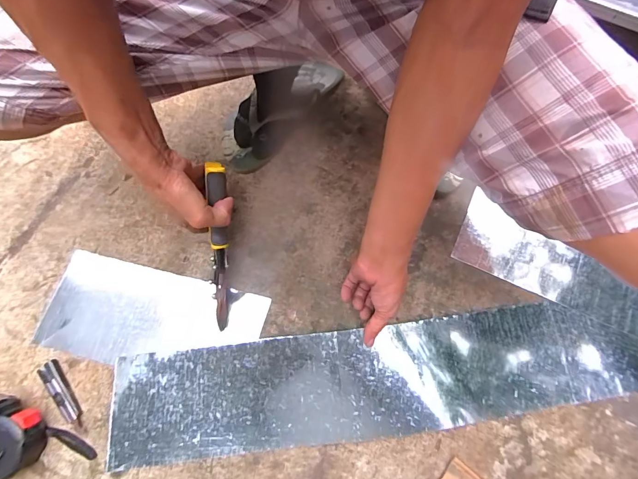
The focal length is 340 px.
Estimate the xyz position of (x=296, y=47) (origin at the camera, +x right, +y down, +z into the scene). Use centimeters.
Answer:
(-2.3, -21.8, 37.9)

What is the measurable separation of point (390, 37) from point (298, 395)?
450 millimetres

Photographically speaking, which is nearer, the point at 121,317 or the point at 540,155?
the point at 540,155

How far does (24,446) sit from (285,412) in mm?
313

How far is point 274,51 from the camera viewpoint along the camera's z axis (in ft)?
1.274

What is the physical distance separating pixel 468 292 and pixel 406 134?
0.304 metres

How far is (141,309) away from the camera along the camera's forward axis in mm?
547

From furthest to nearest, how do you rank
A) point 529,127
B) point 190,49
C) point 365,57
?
point 190,49
point 365,57
point 529,127

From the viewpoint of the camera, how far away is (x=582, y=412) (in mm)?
445

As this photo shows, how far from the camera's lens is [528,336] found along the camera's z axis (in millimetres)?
476

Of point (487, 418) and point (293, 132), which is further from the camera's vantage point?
point (293, 132)

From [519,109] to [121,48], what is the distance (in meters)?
0.360

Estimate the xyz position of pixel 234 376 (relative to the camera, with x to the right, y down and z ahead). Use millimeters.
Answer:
(-113, 190, 500)

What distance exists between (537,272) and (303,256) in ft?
1.198

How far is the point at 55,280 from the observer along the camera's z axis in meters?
0.566

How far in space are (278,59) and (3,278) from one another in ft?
1.750

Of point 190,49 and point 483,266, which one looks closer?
point 190,49

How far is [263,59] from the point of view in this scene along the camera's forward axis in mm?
397

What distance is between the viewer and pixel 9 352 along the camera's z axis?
1.773ft

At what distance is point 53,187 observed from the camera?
1.983ft

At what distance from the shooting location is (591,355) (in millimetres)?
465

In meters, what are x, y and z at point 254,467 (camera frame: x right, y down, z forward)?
(-0.080, 0.296, 0.472)

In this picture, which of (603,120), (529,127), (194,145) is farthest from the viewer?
(194,145)
